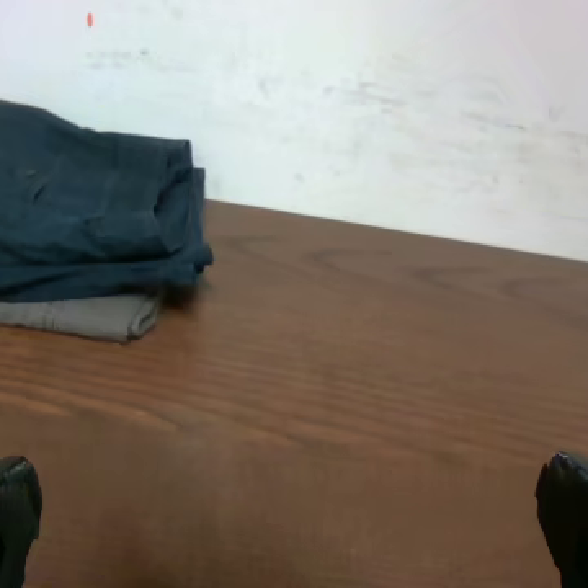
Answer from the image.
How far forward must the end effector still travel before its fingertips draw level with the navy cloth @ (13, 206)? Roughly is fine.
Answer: Approx. 32 centimeters
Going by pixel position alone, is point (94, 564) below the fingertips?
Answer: Yes
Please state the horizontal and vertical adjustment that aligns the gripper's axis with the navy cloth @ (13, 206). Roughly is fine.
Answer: 21 centimeters left, then 4 centimeters down
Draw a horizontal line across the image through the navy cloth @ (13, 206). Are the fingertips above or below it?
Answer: Below
